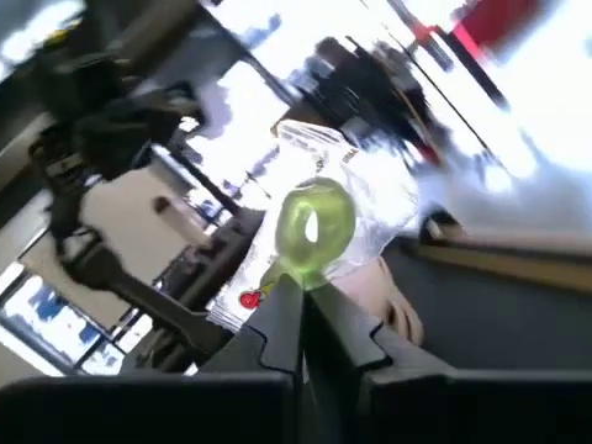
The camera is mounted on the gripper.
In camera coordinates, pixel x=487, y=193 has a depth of 2.39 meters.
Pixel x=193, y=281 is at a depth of 1.20 meters.
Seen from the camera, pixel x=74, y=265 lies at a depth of 0.63 meters.
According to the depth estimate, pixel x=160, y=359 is 1.13 meters from the camera.
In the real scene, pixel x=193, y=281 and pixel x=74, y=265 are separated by 0.58 meters, point to point.
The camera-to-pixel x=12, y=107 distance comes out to 3.32 meters.
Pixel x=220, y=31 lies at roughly 3.63 meters from the camera.
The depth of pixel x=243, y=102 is 3.71 meters.
